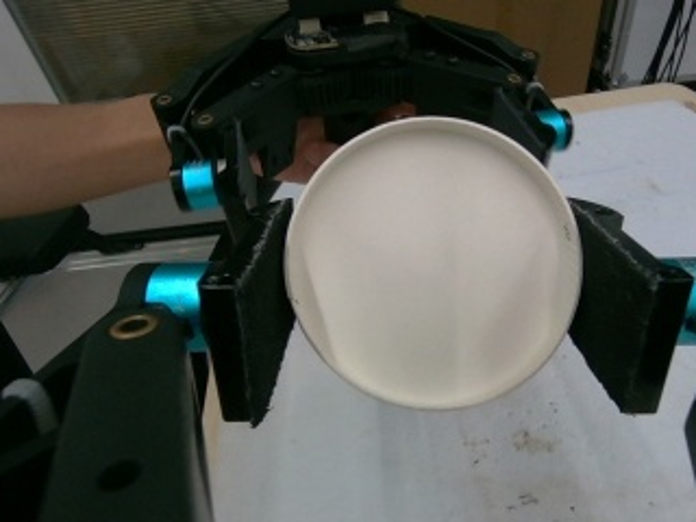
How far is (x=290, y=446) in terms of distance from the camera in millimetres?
277

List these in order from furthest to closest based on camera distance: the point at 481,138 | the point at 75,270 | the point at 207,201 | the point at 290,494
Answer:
1. the point at 75,270
2. the point at 290,494
3. the point at 207,201
4. the point at 481,138

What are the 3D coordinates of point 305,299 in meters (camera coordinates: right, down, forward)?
(-0.008, 0.008, 0.095)

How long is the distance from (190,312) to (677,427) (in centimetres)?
27.2

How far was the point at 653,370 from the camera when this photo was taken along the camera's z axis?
7.4 cm

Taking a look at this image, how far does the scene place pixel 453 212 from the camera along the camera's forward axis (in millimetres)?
93

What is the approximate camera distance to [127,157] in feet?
1.01

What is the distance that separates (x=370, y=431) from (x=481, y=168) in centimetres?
21.8

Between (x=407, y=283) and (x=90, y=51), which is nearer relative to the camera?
(x=407, y=283)

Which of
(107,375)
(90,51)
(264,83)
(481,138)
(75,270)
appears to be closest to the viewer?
(107,375)

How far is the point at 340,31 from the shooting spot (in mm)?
193

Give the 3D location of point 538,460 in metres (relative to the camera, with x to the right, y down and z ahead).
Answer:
(0.102, 0.106, 0.243)

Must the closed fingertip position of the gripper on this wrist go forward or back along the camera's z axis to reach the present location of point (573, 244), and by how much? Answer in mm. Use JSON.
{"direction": "back", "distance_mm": 21}

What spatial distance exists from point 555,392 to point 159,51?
2.02 metres

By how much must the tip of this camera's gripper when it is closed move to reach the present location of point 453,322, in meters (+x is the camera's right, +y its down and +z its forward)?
(0.003, 0.004, -0.017)

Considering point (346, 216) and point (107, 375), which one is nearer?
point (107, 375)

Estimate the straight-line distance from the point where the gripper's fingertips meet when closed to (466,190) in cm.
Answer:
3.0

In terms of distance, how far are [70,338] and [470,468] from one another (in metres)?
1.09

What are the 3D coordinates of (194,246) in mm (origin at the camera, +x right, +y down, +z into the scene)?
(-412, -38, 1314)

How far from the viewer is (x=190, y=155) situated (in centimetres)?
16.7

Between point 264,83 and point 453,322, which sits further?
point 264,83

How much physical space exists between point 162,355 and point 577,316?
7.8 cm

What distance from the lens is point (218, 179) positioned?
0.498 feet

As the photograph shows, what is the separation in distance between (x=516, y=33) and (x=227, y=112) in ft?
6.07

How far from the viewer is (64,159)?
31.0 cm

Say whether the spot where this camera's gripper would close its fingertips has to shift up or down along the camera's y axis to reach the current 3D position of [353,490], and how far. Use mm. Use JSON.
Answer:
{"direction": "down", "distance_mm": 113}

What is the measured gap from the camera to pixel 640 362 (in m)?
0.07
